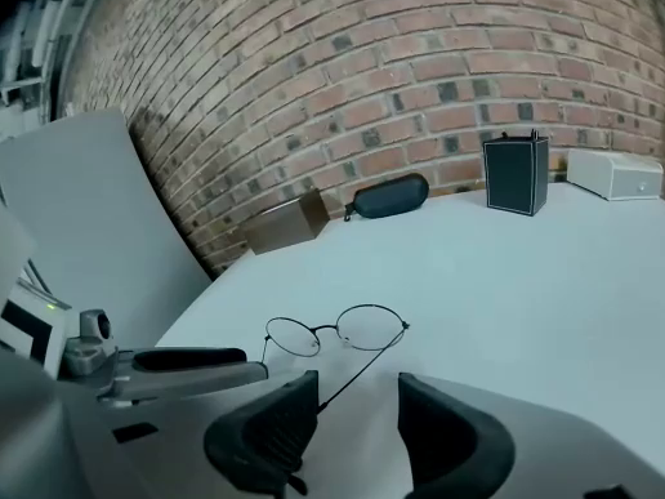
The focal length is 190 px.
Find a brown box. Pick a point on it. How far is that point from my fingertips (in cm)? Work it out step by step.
Where the fingertips would meet: pixel (343, 368), depth ≈ 10.7 cm
Brown box: pixel (289, 223), depth ≈ 42.7 cm
Forward = object depth - fingertip depth = 42.7 - 10.7 = 32.0 cm
Right of the fingertips ≈ -14.4 cm
Down from the fingertips ≈ -17.6 cm
Distance = √(forward² + right² + down²) = √(32.0² + (-14.4)² + (-17.6)²) = 39.3 cm
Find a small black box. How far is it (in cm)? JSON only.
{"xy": [514, 161], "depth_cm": 21.6}
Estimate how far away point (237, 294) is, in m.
0.352
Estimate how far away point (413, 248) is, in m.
0.282
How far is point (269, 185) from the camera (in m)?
0.501
